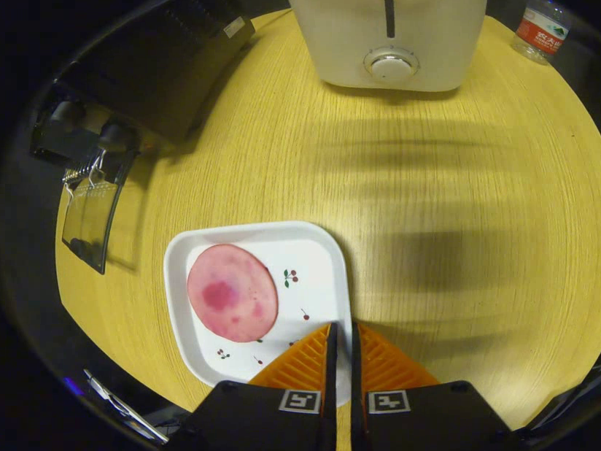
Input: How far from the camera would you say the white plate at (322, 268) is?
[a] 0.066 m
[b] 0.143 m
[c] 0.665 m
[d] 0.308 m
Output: b
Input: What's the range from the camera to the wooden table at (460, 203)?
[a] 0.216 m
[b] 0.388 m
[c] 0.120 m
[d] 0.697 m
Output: c
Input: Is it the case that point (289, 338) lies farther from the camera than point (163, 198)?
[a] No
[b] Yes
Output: a
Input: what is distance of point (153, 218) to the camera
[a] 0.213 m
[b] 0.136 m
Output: a
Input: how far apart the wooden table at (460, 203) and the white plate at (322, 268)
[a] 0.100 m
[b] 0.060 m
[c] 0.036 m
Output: a
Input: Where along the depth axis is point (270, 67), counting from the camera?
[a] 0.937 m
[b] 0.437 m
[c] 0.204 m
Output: c
